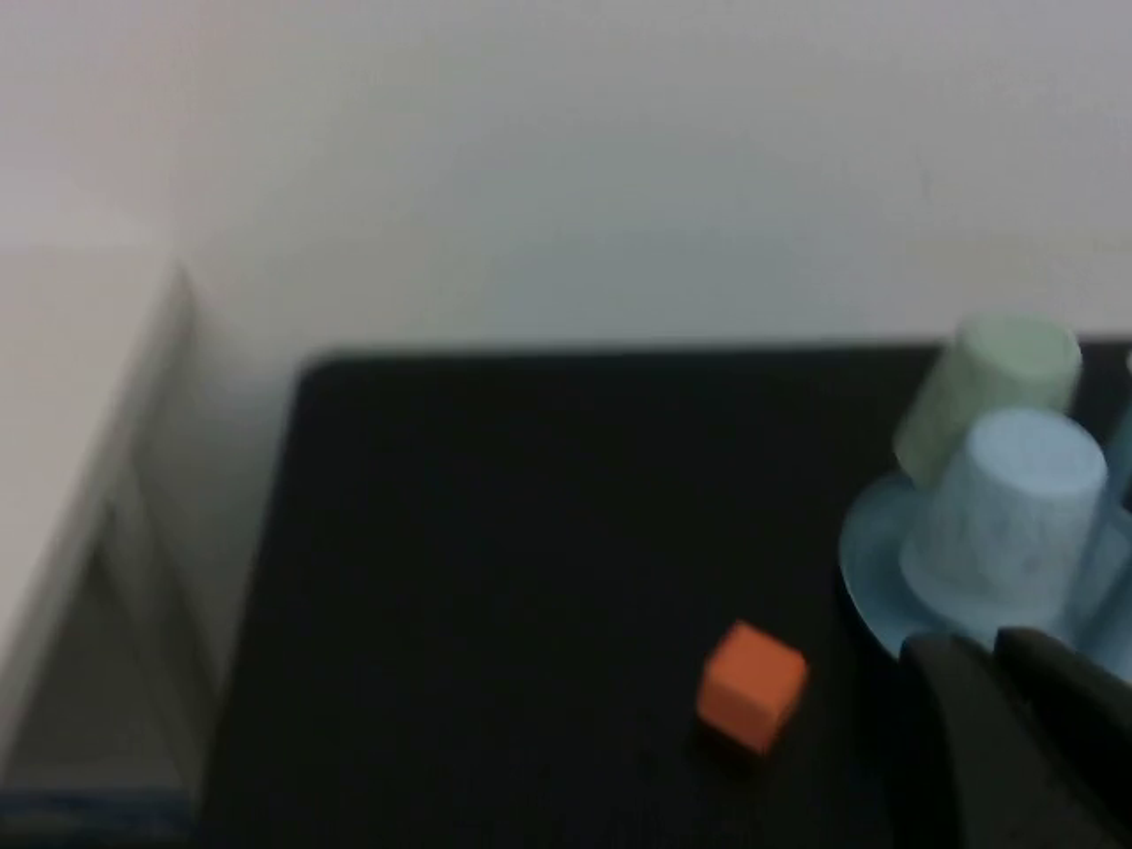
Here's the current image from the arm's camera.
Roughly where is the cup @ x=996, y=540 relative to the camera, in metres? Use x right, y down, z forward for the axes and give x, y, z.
(0.179, 0.045, 0.455)
